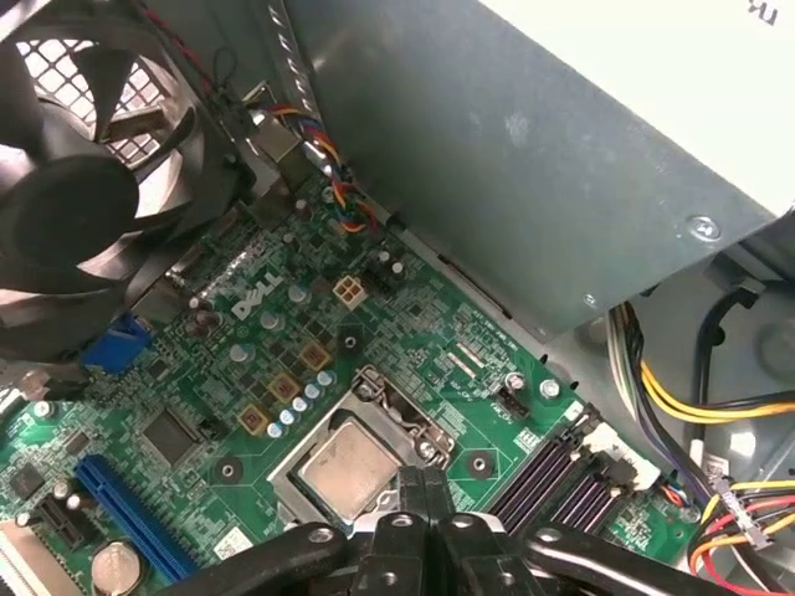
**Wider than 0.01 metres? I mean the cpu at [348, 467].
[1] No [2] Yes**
[2]

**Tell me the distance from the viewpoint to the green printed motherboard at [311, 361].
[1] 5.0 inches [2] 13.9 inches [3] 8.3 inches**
[3]

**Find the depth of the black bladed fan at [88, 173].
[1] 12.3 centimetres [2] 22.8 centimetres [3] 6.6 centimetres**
[1]

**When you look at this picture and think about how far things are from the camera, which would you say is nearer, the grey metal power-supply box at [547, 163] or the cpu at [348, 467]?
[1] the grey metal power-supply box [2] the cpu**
[1]

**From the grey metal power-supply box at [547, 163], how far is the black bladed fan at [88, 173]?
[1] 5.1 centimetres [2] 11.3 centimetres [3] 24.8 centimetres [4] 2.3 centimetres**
[2]

